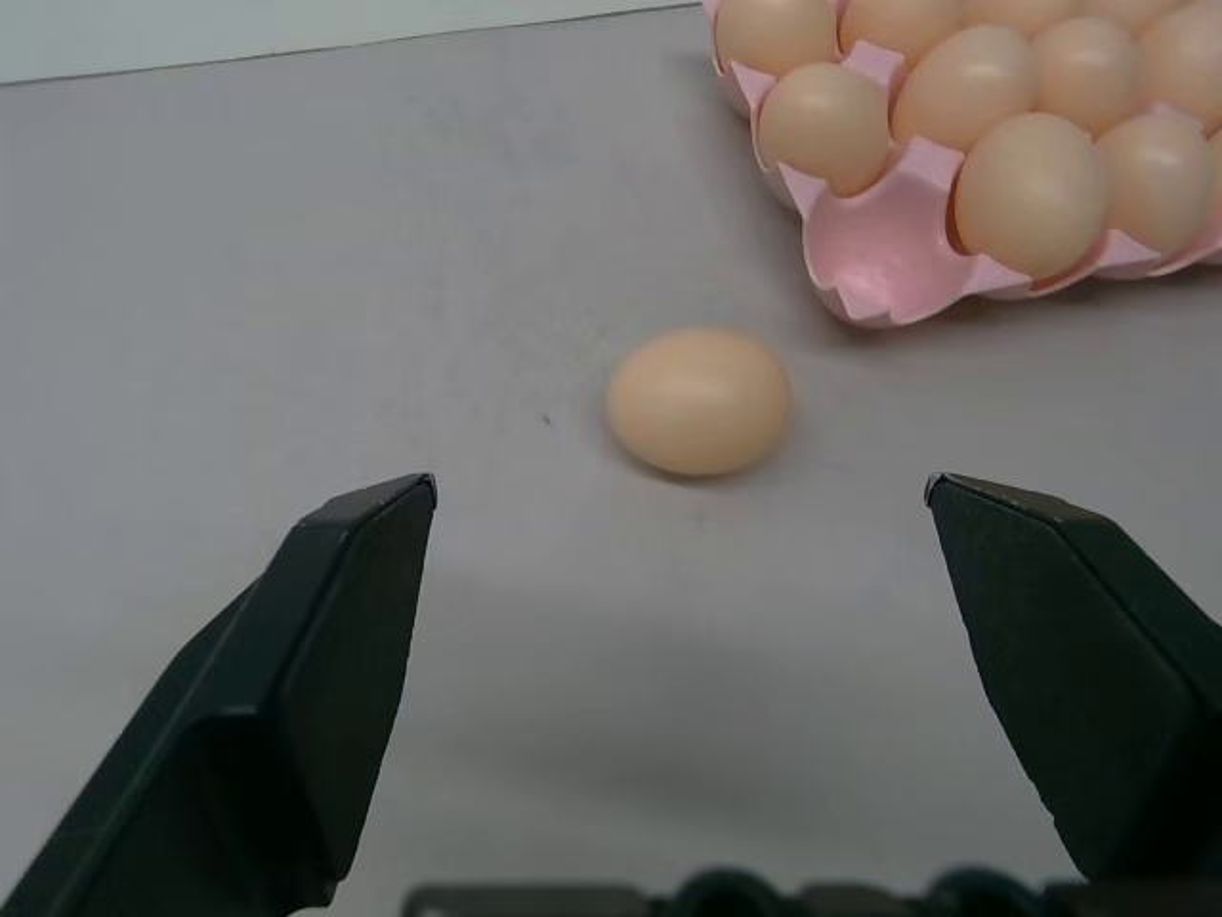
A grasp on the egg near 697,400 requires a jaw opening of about 4.7 centimeters.
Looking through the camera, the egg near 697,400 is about 18.1 centimeters away.
